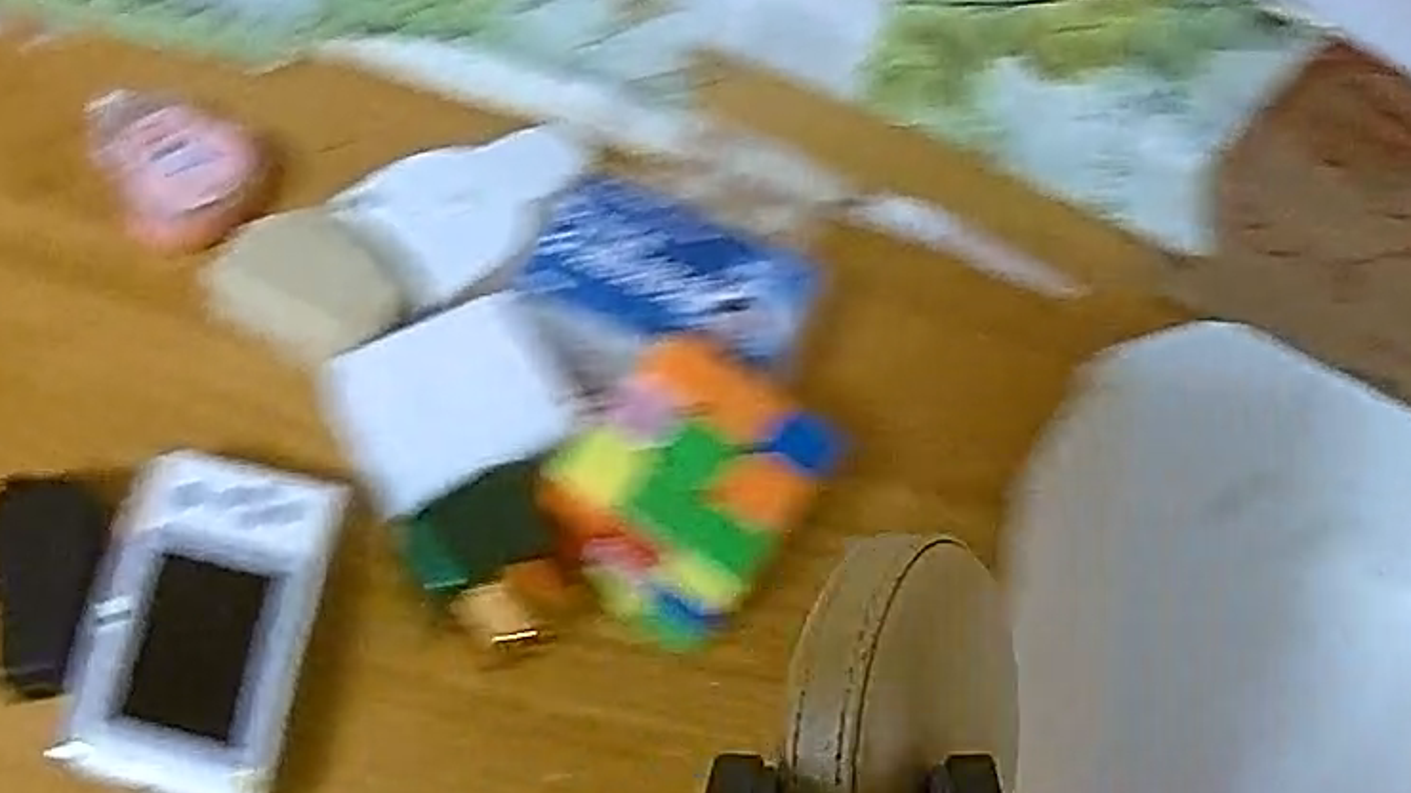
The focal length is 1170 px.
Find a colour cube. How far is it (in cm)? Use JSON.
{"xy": [695, 488], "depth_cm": 29.3}
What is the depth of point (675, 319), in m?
0.338
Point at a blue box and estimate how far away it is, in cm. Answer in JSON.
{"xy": [675, 288], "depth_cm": 34.3}
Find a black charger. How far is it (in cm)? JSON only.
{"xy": [37, 584], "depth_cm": 25.4}
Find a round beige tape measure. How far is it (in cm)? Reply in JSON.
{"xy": [899, 698], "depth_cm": 13.5}
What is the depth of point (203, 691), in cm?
25.9
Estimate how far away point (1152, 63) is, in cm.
44.7
